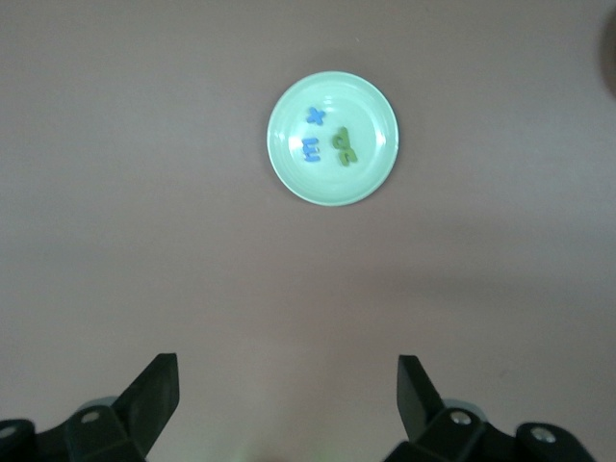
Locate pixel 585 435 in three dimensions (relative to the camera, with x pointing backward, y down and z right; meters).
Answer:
(-0.645, 0.349, 0.478)

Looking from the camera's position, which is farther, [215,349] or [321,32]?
[215,349]

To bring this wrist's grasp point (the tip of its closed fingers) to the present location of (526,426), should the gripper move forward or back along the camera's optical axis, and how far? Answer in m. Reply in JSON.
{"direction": "back", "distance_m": 0.065}

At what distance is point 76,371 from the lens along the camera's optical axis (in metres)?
0.69

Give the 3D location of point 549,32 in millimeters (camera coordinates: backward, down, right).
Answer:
(-551, -302, 354)

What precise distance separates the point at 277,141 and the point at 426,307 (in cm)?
36.9

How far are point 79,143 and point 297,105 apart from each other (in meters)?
0.38

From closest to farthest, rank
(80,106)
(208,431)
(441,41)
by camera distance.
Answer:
(441,41)
(80,106)
(208,431)

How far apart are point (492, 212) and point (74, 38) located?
733mm

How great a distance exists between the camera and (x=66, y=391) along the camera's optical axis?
70.3 cm

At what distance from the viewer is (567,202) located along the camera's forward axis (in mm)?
587

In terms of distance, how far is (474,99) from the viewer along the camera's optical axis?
22.54 inches

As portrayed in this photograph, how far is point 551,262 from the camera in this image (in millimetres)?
604

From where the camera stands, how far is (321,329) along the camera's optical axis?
64.8cm

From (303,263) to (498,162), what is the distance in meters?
0.35

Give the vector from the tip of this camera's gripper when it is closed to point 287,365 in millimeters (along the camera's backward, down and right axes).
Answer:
(-499, 169, -32)

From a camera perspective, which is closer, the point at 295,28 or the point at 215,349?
the point at 295,28

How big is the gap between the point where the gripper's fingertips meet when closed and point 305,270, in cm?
46.9

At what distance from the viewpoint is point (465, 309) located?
2.051ft

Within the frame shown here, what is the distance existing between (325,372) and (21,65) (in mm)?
729

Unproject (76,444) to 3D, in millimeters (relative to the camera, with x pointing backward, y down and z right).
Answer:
(-93, 52, -59)

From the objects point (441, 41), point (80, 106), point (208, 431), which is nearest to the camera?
point (441, 41)

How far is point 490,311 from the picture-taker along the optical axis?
623 mm

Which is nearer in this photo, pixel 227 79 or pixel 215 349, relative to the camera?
pixel 227 79

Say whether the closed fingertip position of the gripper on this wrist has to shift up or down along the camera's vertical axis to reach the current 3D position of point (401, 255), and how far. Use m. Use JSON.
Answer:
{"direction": "up", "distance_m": 0.029}

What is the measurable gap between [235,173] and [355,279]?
267mm

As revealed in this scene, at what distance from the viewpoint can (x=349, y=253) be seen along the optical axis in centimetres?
62.4
